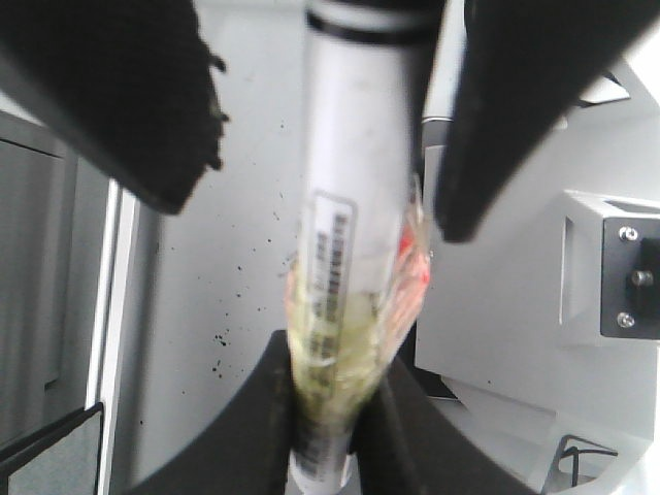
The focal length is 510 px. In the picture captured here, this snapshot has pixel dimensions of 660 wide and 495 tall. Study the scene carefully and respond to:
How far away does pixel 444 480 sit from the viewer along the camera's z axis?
0.064 m

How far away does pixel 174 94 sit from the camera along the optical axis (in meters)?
0.077

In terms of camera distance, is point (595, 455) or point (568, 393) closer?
point (595, 455)

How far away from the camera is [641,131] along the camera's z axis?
0.416 m

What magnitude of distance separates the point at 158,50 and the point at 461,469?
2.76 inches

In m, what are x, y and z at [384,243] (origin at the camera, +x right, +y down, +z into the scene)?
(0.007, 0.002, 0.070)

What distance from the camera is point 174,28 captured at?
75 millimetres

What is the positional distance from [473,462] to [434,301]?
745 millimetres

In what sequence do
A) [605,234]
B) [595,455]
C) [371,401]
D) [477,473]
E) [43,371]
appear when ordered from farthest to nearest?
[43,371] → [595,455] → [605,234] → [371,401] → [477,473]

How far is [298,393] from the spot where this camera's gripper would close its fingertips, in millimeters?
25

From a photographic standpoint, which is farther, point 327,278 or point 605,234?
point 605,234

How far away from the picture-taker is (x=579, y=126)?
1.587 ft

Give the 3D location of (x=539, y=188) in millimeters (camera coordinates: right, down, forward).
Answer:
(219, -40, 534)

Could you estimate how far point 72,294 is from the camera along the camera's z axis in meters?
1.035

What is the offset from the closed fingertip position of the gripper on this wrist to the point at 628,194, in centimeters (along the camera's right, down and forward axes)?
(24.7, -6.0, 30.8)

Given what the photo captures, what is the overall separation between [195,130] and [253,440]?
0.160 feet

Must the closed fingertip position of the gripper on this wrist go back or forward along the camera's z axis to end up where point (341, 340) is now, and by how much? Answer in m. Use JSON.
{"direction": "back", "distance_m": 0.038}

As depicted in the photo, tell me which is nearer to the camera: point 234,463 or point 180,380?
point 234,463

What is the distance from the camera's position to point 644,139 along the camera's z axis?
41.5cm

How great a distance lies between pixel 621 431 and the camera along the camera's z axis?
1.375ft

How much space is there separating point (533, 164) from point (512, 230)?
80mm

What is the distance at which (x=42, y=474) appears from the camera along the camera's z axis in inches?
18.97

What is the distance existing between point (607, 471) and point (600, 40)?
1.462ft

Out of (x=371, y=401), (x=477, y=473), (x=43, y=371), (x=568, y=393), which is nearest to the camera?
(x=477, y=473)

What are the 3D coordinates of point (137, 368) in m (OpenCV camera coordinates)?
(-0.382, 0.281, 1.015)

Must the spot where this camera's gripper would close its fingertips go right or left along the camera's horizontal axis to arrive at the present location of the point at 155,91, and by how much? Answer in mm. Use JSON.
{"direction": "left", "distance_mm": 24}

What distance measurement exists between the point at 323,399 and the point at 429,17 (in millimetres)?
62
